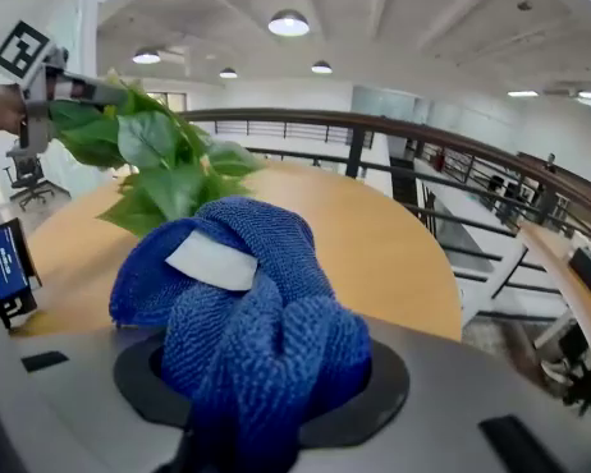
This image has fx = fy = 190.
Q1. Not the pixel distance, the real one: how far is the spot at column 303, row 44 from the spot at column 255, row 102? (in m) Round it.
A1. About 2.5 m

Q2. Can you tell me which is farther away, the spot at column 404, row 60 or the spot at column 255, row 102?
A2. The spot at column 255, row 102

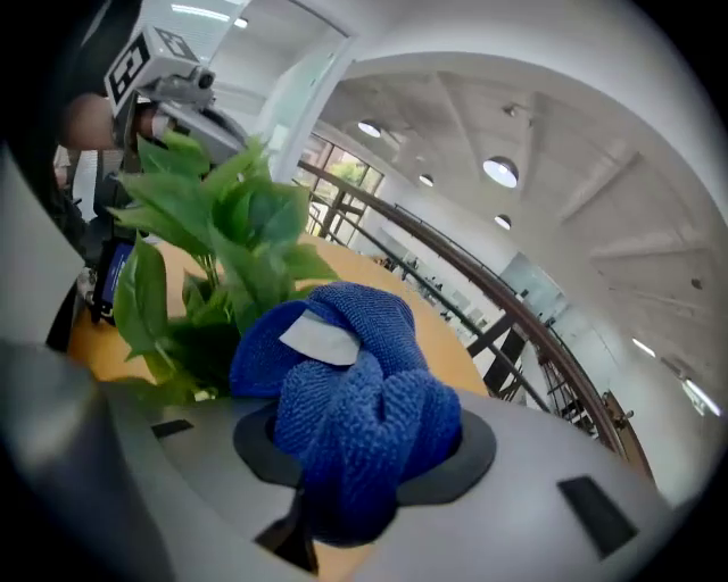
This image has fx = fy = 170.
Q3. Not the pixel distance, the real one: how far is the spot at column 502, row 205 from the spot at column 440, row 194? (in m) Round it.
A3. About 2.2 m

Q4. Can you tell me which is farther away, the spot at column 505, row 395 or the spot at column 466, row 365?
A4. The spot at column 505, row 395

